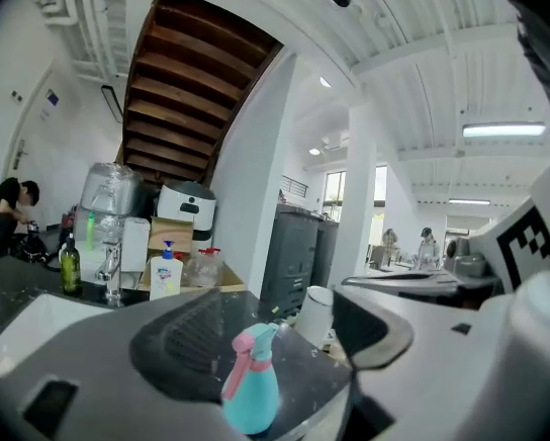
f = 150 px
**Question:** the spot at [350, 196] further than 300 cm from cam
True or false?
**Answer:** false

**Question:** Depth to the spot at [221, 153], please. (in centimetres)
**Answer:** 219.6

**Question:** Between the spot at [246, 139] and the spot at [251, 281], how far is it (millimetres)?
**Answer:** 1290

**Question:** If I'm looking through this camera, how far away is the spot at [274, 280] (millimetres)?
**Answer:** 1120

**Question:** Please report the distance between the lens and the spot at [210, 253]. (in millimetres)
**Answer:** 1101

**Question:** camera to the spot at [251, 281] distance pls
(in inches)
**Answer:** 34.2

